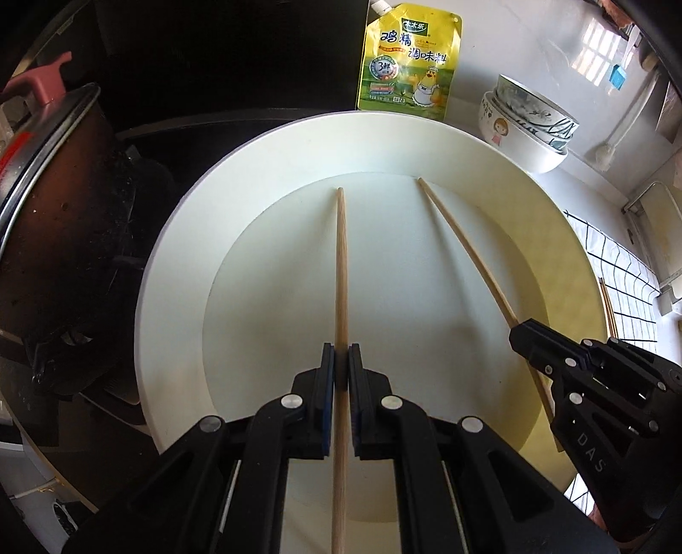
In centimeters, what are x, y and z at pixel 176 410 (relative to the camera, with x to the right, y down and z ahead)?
(-7.8, 5.9, 9.6)

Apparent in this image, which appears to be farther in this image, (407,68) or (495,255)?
(407,68)

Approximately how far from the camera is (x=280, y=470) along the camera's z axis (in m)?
0.05

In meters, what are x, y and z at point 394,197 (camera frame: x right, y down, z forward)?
(0.043, -0.071, 0.196)

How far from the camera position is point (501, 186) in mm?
174

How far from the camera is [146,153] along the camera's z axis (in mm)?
252

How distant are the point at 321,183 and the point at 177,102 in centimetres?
28.2

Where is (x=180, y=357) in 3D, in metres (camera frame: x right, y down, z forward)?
(-0.086, 0.039, 0.118)

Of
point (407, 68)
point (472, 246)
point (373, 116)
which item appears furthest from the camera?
point (407, 68)

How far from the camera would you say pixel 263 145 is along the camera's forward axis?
0.472 feet

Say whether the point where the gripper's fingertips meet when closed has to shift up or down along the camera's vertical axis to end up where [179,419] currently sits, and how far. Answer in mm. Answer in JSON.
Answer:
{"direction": "down", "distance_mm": 28}

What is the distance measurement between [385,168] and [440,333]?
0.14 metres

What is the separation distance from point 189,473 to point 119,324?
16.9 cm

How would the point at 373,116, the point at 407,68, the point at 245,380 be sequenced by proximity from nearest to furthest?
the point at 245,380 < the point at 373,116 < the point at 407,68

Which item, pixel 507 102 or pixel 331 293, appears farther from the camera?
pixel 507 102

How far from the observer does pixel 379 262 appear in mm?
174

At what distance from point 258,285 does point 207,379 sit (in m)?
0.07

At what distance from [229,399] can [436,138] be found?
23.2 cm

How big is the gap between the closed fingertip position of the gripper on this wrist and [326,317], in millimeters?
32

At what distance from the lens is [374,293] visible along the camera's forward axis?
0.544ft

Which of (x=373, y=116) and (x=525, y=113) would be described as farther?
(x=525, y=113)

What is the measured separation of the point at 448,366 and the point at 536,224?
0.14 metres

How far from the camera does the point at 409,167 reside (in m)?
0.20

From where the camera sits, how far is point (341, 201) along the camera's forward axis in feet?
0.61

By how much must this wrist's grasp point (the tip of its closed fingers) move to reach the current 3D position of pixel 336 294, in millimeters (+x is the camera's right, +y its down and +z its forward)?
(-2, -30, 26)

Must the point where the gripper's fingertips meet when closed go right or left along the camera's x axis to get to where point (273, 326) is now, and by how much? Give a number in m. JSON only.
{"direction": "left", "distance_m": 0.040}

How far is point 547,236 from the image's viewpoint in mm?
160
